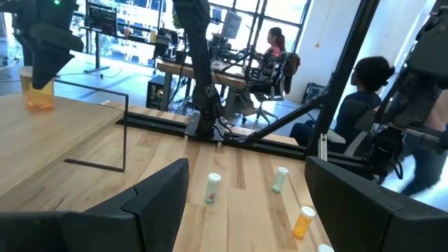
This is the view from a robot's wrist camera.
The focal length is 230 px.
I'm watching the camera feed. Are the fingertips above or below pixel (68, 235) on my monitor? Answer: Above.
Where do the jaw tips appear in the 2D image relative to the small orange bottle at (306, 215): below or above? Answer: Above.
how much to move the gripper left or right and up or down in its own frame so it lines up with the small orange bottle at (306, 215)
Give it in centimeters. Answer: 13.9 centimeters to the right, 24.2 centimeters down.
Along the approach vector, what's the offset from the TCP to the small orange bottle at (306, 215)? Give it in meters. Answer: ~0.244 meters.
